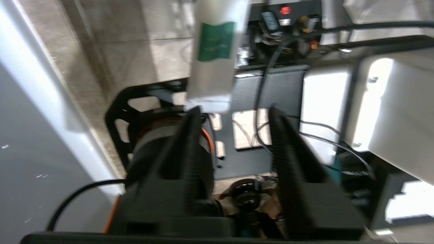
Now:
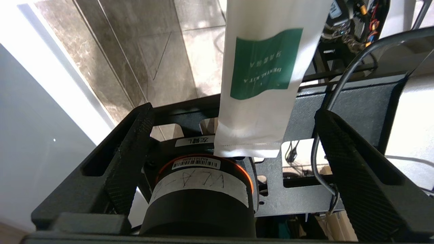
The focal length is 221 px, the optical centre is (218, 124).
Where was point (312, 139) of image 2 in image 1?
[254, 111]
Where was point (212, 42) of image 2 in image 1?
[178, 52]
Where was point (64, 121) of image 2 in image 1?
[32, 114]
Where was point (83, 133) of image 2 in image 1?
[51, 127]
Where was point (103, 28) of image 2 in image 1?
[80, 28]
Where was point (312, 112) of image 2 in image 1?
[251, 90]
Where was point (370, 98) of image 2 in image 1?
[288, 79]
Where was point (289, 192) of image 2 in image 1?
[240, 156]
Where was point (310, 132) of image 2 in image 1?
[252, 104]
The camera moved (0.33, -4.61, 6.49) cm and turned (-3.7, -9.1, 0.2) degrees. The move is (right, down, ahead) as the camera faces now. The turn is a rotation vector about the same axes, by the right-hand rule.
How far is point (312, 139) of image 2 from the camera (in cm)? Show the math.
Match in image 1: (254, 111)
Lens distortion: small
With the camera's turn undone = (254, 111) rotated by (3.7, 9.1, -0.2) degrees = (292, 96)
Shift in y = 96 - 139 = -43 px
Pixels from centre = 96 - 124 = -28 px
Depth = (focal length × move down - pixels from centre × move ahead) / shift = (221 × (-4.61) - (-28) × 6.49) / (-43) = (-1018.81 - (-181.72)) / (-43) = -837.09 / (-43) = 19.5 cm
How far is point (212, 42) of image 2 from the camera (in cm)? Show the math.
Match in image 1: (178, 52)
Lens distortion: small
With the camera's turn undone = (178, 52) rotated by (3.7, 9.1, -0.2) degrees = (213, 37)
Shift in y = 37 - 42 = -5 px, too small to triangulate
Depth ≈ 100.1 cm
